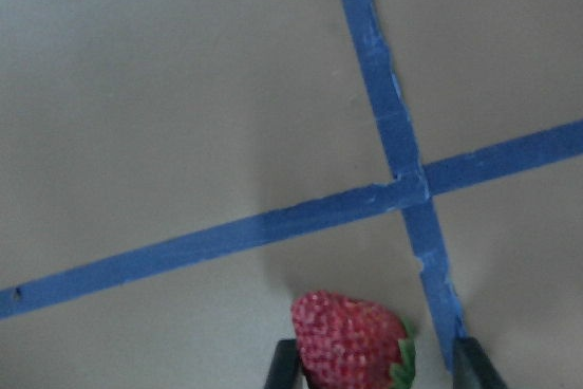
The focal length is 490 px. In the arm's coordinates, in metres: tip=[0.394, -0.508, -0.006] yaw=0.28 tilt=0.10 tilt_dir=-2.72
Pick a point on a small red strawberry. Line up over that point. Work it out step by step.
Small red strawberry: at (355, 346)
Going straight down, the gripper lands at: (376, 366)
Offset right in the image ≈ -0.004 m
Offset up in the image ≈ 0.018 m
Image right, in the arm's axes = (cos(yaw), sin(yaw)) = (cos(0.28), sin(0.28)) = (0.961, 0.276)
Image up, in the arm's axes = (-sin(yaw), cos(yaw)) = (-0.276, 0.961)
Move = offset right × image right + offset up × image up = -0.004 × (0.961, 0.276) + 0.018 × (-0.276, 0.961) = (-0.009, 0.016) m
Target = tip + move = (0.394, -0.508) + (-0.009, 0.016) = (0.385, -0.492) m
Distance to move = √((-0.009)² + 0.016²) = 0.018 m
Already lined up (within 0.02 m)? 0.018 < 0.02, so yes
